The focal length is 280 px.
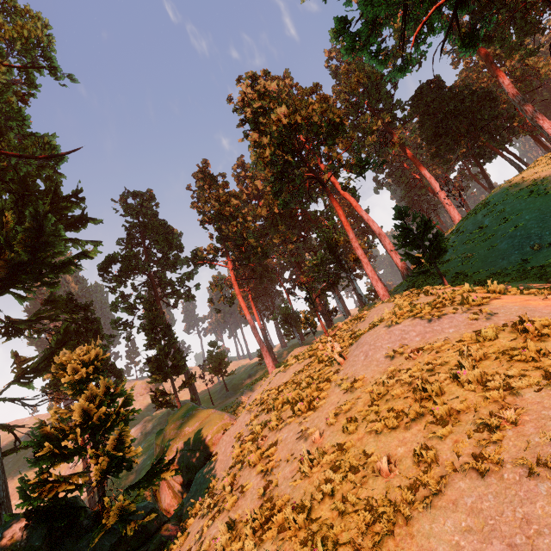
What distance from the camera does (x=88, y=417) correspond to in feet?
31.7

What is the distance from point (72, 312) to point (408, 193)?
229ft

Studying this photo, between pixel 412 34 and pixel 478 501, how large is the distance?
14773 mm

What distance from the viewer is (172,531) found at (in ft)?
35.5

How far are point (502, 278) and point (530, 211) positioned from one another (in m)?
6.98

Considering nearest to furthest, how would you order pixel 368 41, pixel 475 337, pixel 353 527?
1. pixel 353 527
2. pixel 475 337
3. pixel 368 41

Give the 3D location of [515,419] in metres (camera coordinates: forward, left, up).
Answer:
(4.57, -3.97, -2.39)

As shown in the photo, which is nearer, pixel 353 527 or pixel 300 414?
pixel 353 527

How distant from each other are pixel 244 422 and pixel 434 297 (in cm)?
1080

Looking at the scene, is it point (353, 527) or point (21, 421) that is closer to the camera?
point (353, 527)

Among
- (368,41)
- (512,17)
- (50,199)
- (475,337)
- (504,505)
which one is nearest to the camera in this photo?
(504,505)

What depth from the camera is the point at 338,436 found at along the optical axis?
6.64m

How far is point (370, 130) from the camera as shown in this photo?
41.4 meters

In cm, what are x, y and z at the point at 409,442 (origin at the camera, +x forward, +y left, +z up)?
(526, -256, -318)

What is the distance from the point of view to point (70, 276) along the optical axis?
79.1 metres

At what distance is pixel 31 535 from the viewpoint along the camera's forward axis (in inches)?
338

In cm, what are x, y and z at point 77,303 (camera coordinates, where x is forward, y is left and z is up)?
(3512, 2530, -357)

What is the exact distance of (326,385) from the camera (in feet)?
30.9

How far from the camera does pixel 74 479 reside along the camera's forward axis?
924 cm

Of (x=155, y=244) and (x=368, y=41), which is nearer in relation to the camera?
(x=368, y=41)

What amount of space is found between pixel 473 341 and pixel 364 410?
3.31m

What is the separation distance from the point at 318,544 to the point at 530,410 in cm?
409

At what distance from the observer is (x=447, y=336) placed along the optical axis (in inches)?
309
